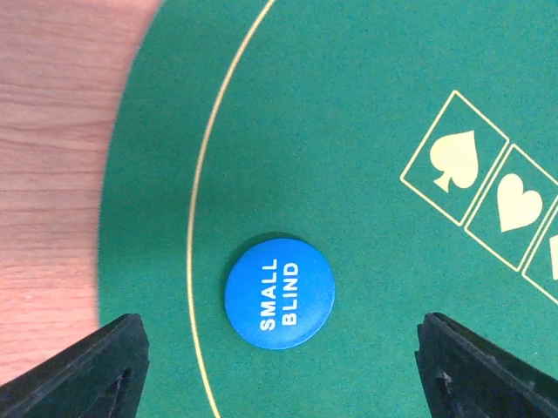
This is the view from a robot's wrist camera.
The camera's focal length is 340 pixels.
Determine the physical width of the blue disc seen at (280, 291). Roughly is fine. Something like 2 inches.
Could you estimate how far the blue disc seen at (280, 291) is from the camera? Roughly is fine. That's 6 inches.
